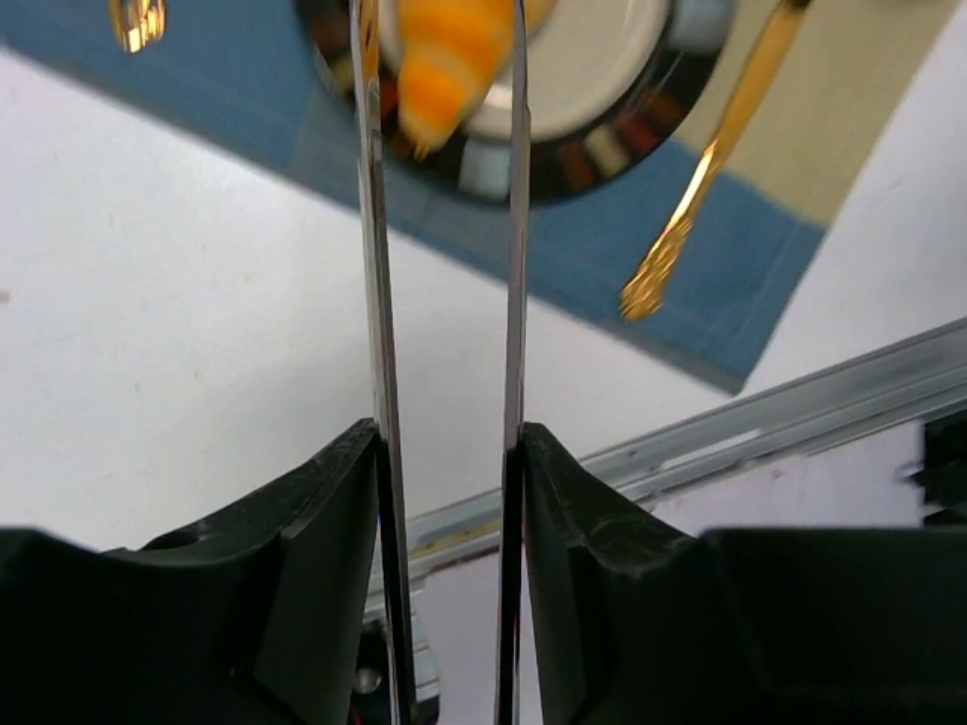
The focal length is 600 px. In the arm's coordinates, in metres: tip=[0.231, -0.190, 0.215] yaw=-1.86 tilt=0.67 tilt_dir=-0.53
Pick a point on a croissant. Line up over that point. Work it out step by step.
Croissant: at (458, 41)
Going straight down, the gripper lands at: (400, 316)
Gap right in the image ≈ 0.026 m
Gap up in the image ≈ 0.131 m
Image right, in the arm's axes = (cos(yaw), sin(yaw)) = (cos(-1.86), sin(-1.86)) = (-0.285, -0.958)
Image up, in the arm's axes = (-sin(yaw), cos(yaw)) = (0.958, -0.285)
Move = gap right × image right + gap up × image up = 0.026 × (-0.285, -0.958) + 0.131 × (0.958, -0.285) = (0.118, -0.062) m
Target = tip + move = (0.231, -0.190) + (0.118, -0.062) = (0.349, -0.252) m
Length of the move = √(0.118² + (-0.062)²) = 0.133 m
Lined up before moving (within 0.02 m)? 0.133 ≥ 0.02, so no
